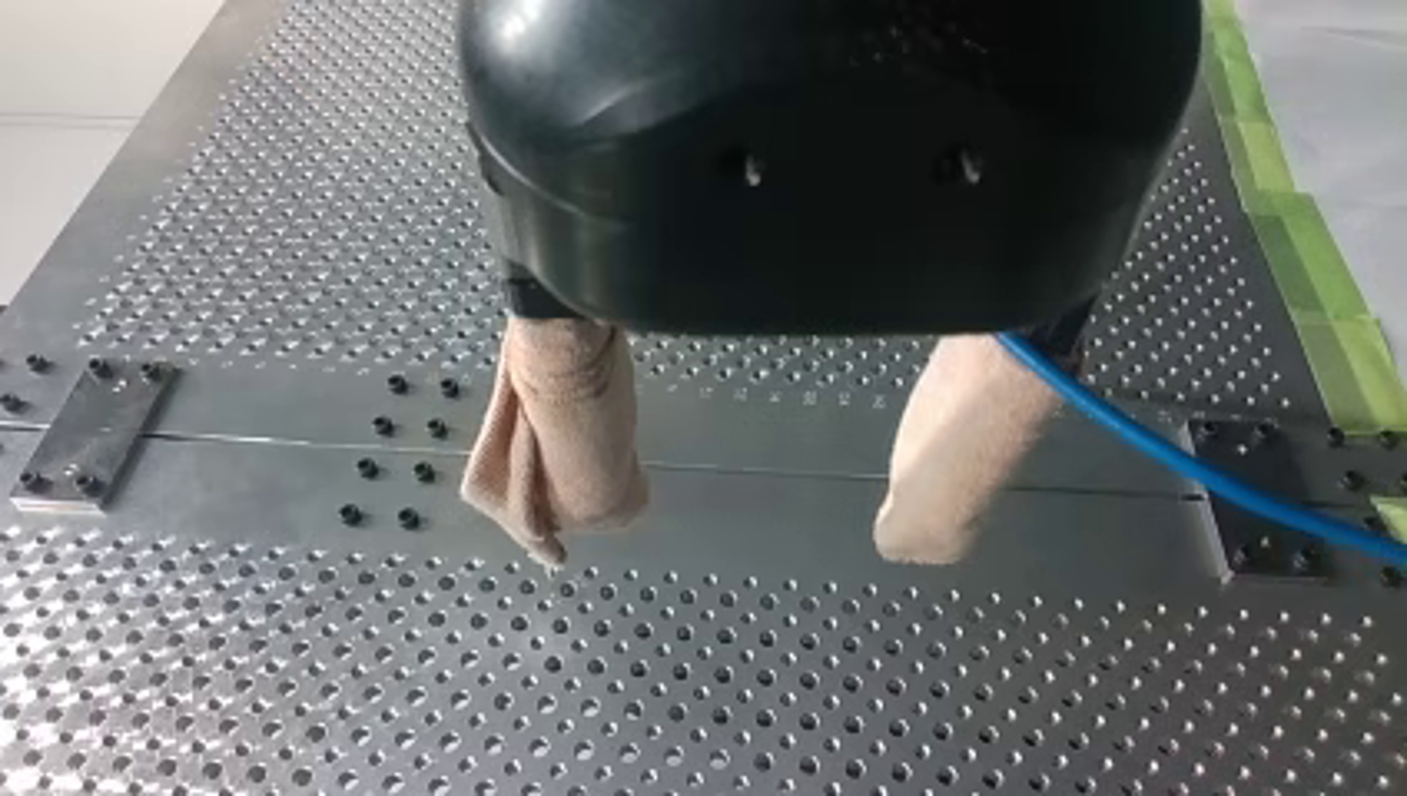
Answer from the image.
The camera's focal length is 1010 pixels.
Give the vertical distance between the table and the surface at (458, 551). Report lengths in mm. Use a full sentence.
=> Relative to the table, the height of the surface at (458, 551) is 0 mm.
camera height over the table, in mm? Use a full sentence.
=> The camera is 441 mm above the table.
